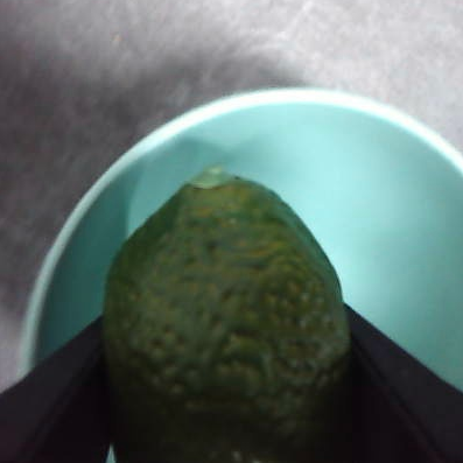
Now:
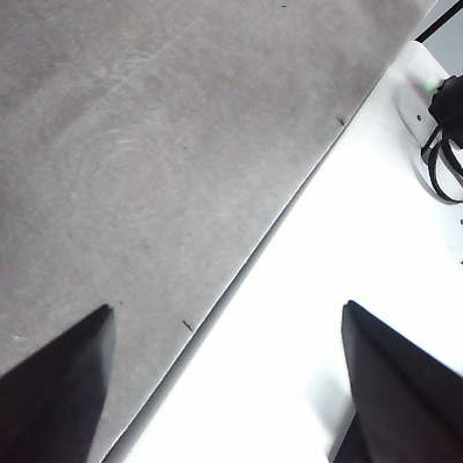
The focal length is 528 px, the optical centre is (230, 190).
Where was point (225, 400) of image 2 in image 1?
out of view
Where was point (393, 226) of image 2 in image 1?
out of view
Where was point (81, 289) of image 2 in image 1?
out of view
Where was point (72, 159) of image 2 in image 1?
hidden
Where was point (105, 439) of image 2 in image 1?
out of view
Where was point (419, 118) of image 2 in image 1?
out of view
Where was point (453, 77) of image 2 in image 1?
out of view
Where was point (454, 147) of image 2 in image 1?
out of view
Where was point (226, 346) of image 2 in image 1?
out of view
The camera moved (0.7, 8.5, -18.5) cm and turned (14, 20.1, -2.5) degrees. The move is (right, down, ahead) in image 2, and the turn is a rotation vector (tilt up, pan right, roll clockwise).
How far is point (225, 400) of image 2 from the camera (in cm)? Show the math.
Same point in image 1: out of view, so can't triangulate
Depth ≈ 33.2 cm
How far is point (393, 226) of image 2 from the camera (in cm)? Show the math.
Same point in image 1: out of view, so can't triangulate
Depth ≈ 44.5 cm
